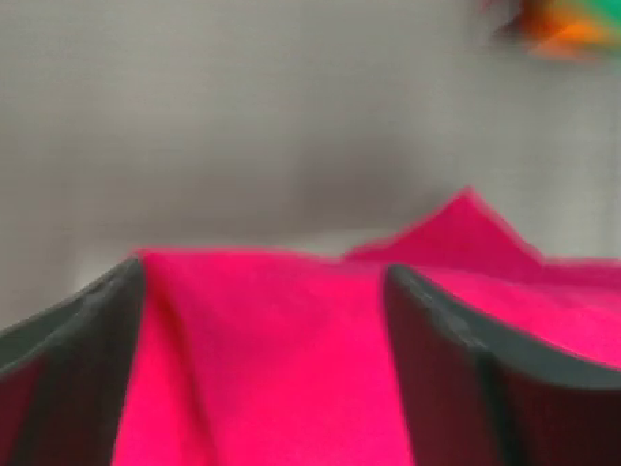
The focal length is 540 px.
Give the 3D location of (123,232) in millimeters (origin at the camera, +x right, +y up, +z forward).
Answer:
(-167, 1, 468)

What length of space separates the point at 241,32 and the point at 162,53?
0.258 ft

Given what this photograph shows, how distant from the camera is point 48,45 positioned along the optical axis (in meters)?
0.419

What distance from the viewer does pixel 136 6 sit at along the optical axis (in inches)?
17.53

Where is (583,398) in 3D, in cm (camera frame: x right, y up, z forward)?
(2.9, -1.7, 5.8)

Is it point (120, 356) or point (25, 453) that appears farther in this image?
point (120, 356)

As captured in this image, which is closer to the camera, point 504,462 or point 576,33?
point 504,462

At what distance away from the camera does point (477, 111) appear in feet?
2.052

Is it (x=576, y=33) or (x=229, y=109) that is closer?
(x=229, y=109)

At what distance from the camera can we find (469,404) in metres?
0.090

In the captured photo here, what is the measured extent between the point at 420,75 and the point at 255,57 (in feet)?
0.630

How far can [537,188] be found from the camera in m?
0.683

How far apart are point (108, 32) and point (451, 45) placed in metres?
0.369

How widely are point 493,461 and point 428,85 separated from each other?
21.85 inches

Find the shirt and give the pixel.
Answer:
(267, 405)

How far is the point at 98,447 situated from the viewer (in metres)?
0.108

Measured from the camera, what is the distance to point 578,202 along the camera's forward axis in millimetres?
720

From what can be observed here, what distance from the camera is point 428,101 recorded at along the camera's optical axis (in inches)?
23.33
